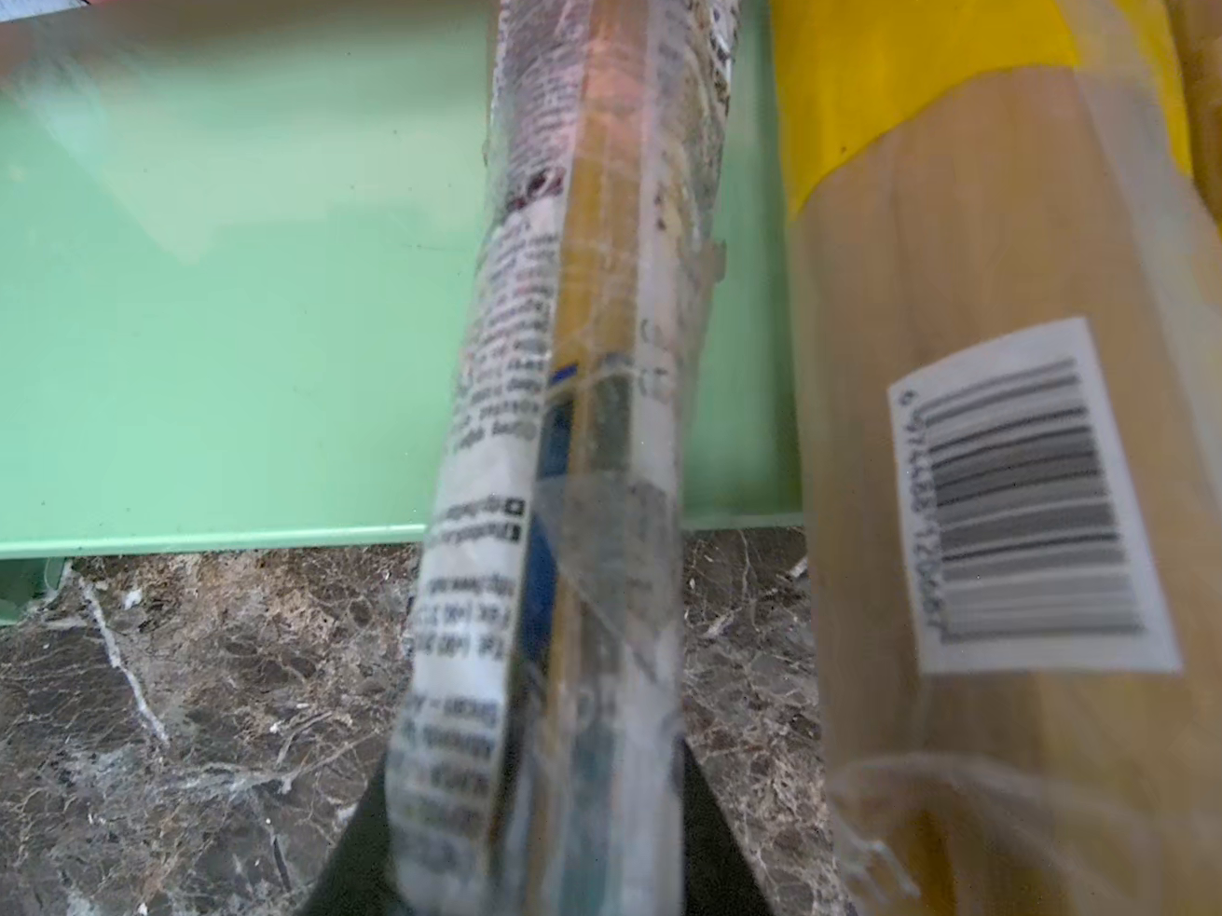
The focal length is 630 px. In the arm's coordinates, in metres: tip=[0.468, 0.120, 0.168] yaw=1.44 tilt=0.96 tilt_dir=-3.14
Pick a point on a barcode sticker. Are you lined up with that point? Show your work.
Barcode sticker: pixel (1035, 588)
Where the gripper would land if it went straight down: (546, 760)
Gap right in the image ≈ 0.063 m
Gap up in the image ≈ 0.016 m
Image right, in the arm's axes = (cos(yaw), sin(yaw)) = (cos(1.44), sin(1.44)) = (0.130, 0.991)
Image up, in the arm's axes = (-sin(yaw), cos(yaw)) = (-0.991, 0.130)
Move = gap right × image right + gap up × image up = 0.063 × (0.130, 0.991) + 0.016 × (-0.991, 0.130) = (-0.008, 0.065) m
New position = tip + move = (0.468, 0.120) + (-0.008, 0.065) = (0.460, 0.185) m
Length of the move = √((-0.008)² + 0.065²) = 0.065 m
Lined up (within 0.02 m)? 0.065 ≥ 0.02, so no
